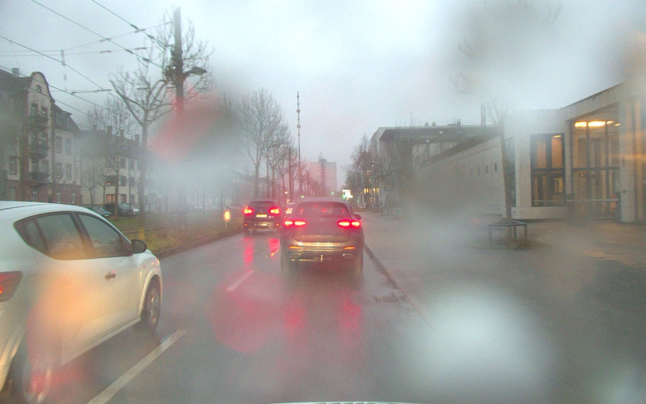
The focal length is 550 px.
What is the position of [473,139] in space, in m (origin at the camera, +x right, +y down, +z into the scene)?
(13.35, -5.28, 48.53)

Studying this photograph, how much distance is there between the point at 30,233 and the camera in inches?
145

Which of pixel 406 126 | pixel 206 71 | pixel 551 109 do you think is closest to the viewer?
pixel 206 71

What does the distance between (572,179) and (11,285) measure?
2894 cm

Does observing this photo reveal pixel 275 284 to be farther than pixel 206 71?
No

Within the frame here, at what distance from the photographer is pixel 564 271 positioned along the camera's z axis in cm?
1047

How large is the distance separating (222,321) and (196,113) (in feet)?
45.3

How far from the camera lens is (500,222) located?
1741cm

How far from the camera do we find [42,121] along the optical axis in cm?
3145

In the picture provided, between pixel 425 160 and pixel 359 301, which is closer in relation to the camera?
pixel 359 301

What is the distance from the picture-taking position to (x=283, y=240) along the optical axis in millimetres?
11401

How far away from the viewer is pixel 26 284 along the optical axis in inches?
147

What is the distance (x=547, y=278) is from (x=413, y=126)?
34.4 m

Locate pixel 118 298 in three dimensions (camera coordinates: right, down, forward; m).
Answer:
(-1.96, 0.88, 5.29)

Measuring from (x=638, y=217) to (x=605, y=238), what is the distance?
718 cm

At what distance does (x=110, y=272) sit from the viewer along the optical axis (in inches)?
203

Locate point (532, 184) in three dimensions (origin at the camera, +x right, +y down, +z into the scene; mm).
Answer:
(12947, -1020, 33914)

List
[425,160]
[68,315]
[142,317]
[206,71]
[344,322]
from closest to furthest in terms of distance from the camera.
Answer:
1. [68,315]
2. [142,317]
3. [344,322]
4. [206,71]
5. [425,160]

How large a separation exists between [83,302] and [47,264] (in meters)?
0.74

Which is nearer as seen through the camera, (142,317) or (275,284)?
(142,317)

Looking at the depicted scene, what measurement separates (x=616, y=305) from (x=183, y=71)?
1472cm

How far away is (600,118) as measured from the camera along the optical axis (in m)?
28.3

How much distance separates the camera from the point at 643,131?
22.4m
